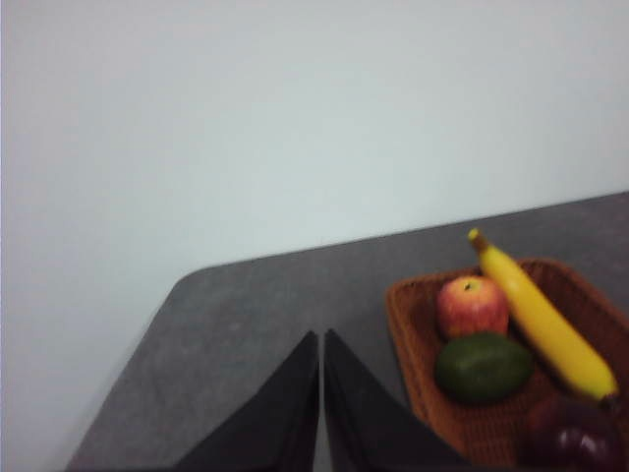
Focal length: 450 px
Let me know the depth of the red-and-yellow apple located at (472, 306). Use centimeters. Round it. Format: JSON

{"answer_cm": 41}

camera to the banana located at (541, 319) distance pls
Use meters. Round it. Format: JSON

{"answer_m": 0.41}

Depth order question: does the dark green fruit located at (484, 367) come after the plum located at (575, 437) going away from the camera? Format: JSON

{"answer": true}

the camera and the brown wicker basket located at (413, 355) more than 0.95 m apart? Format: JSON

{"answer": false}

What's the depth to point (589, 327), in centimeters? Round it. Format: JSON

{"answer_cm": 41}

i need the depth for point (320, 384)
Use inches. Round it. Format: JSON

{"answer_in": 18}

